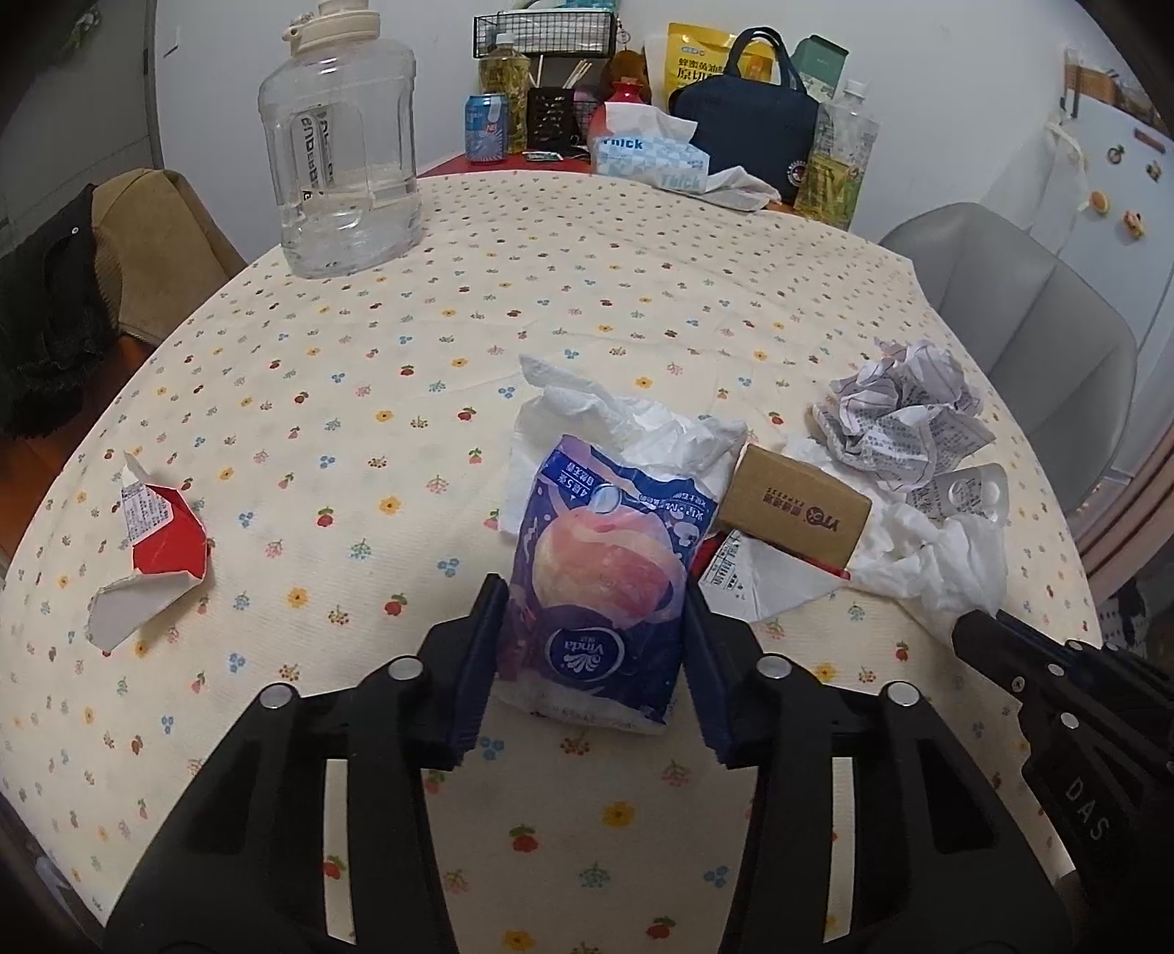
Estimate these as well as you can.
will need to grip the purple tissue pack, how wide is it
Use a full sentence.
The width of the purple tissue pack is 4.3 centimetres.
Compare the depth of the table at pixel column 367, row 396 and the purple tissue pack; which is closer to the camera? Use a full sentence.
From the camera's viewpoint, the closer of the table and the purple tissue pack is the purple tissue pack.
